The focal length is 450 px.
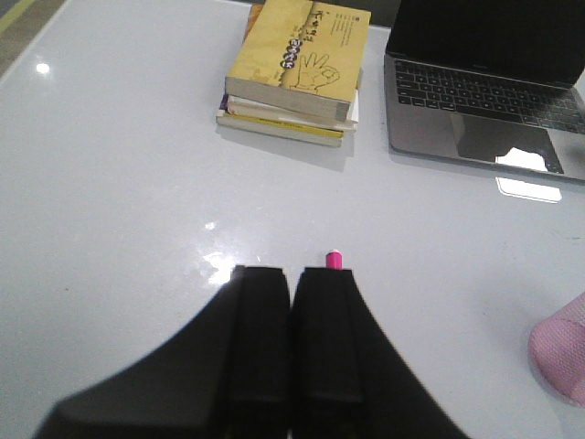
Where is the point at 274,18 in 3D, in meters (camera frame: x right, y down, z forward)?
(-0.025, -0.239, 0.596)

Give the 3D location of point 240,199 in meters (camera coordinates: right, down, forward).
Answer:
(-0.056, 0.001, 0.474)

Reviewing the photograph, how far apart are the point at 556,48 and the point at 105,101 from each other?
63.2cm

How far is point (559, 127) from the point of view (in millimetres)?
624

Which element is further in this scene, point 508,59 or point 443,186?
point 508,59

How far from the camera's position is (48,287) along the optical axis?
382 mm

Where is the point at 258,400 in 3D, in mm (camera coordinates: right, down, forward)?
(-6, 32, 72)

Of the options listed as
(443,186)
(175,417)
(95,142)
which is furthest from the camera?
(443,186)

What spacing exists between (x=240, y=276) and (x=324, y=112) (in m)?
0.423

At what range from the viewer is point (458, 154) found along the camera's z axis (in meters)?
0.558

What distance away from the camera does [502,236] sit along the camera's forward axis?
0.495m

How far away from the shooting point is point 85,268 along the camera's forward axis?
0.398 meters

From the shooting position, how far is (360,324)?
92 millimetres

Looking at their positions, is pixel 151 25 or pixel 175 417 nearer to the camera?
pixel 175 417

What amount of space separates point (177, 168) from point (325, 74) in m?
0.202

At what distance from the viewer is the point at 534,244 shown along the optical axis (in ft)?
1.621

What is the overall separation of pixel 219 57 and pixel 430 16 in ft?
0.997

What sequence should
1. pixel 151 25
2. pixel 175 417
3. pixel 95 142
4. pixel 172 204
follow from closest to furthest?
pixel 175 417 < pixel 172 204 < pixel 95 142 < pixel 151 25

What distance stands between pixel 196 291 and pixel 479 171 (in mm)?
371

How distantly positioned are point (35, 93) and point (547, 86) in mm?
708

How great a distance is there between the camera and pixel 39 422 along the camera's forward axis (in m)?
0.318

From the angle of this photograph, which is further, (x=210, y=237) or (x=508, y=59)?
(x=508, y=59)

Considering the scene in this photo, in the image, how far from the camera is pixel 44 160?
1.536ft
